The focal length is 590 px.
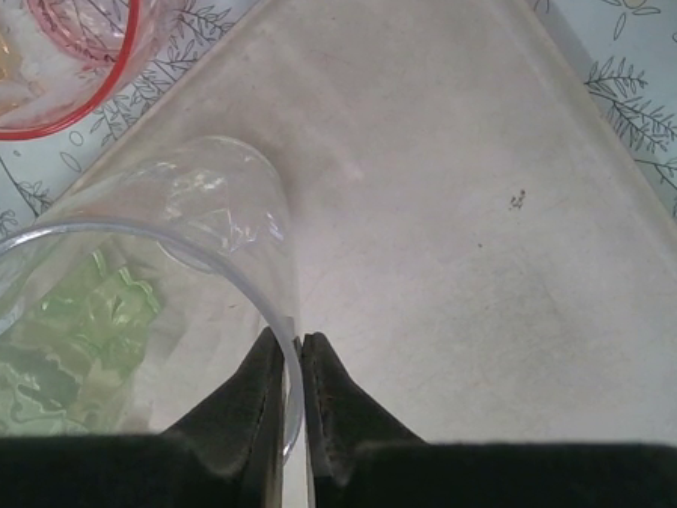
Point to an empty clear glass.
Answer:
[121, 285]

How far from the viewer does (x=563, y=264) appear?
0.267 m

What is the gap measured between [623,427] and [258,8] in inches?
10.25

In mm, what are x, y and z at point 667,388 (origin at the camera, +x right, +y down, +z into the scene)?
(158, 65, 291)

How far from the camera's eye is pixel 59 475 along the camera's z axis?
3.3cm

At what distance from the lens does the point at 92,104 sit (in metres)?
0.156

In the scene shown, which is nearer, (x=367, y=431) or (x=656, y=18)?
(x=367, y=431)

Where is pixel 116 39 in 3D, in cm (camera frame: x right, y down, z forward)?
(-8.9, -8.6, 23.3)

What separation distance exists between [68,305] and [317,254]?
0.119 m

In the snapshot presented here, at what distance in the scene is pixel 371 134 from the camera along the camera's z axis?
0.246 meters

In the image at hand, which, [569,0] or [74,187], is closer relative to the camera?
[569,0]

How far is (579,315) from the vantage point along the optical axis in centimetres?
27.7

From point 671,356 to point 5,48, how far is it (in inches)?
12.61

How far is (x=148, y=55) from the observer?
0.207 m

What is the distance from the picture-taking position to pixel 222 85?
23.8cm

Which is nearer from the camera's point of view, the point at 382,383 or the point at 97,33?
the point at 97,33

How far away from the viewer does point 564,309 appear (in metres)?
0.276

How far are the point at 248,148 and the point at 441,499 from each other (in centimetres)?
22.6
